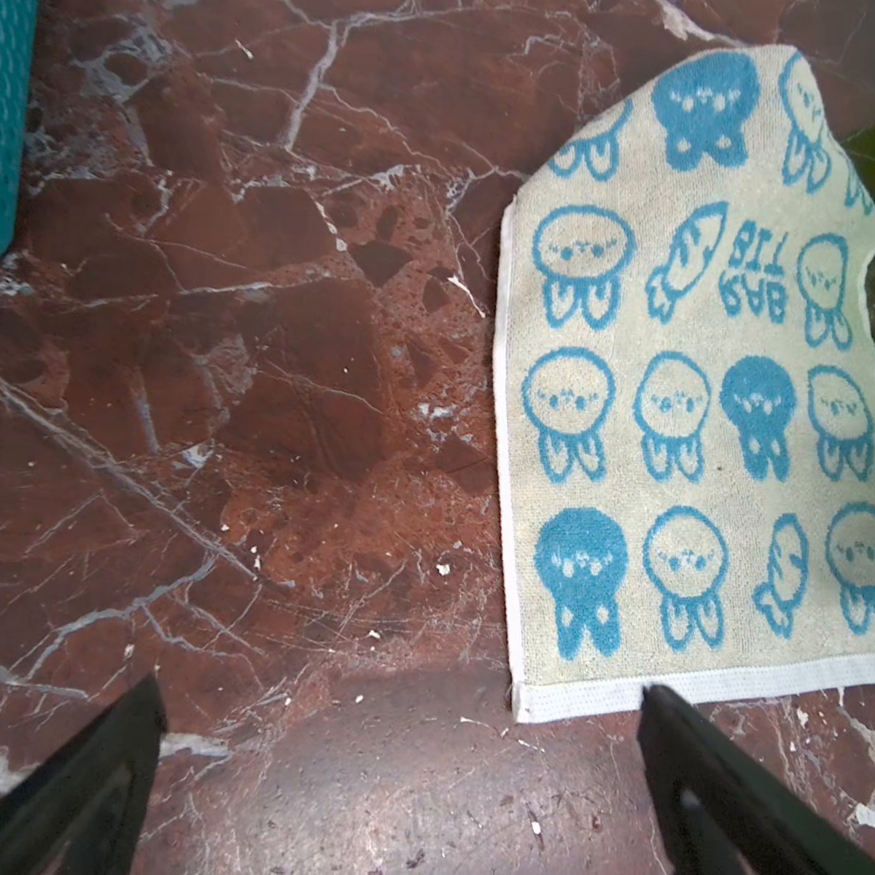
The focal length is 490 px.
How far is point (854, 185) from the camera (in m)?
0.305
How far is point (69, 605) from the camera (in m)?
0.201
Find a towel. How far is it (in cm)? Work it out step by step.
Position in the image: (714, 563)
Endpoints: (660, 77), (730, 698)
Apparent span = √((730 - 660)² + (698 - 77)²) = 625 px
Actual span ≈ 31.3 cm
Distance = focal length × actual span / apparent span = 490 × 31.3 / 625 = 24.5 cm
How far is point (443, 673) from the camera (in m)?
0.225
